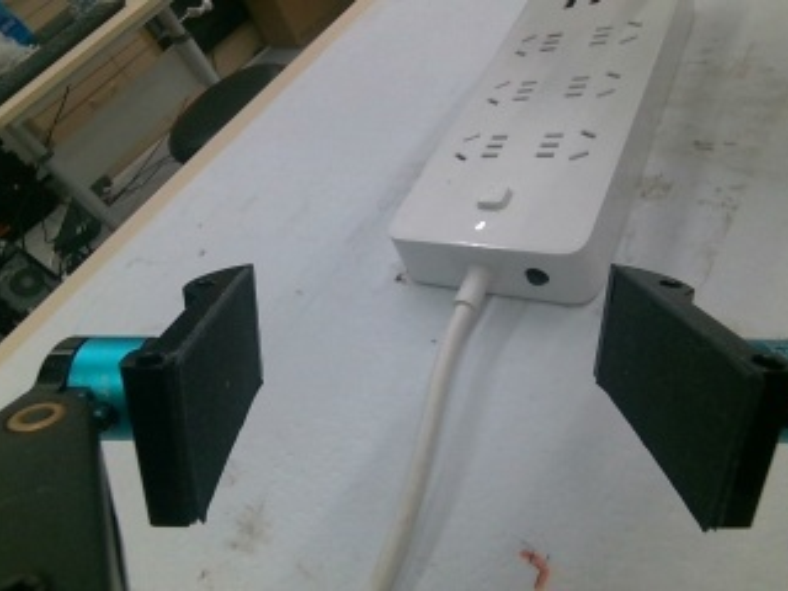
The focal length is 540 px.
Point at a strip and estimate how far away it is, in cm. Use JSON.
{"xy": [550, 136], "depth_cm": 23.1}
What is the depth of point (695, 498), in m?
0.081
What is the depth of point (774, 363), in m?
0.069
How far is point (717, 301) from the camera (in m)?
0.185
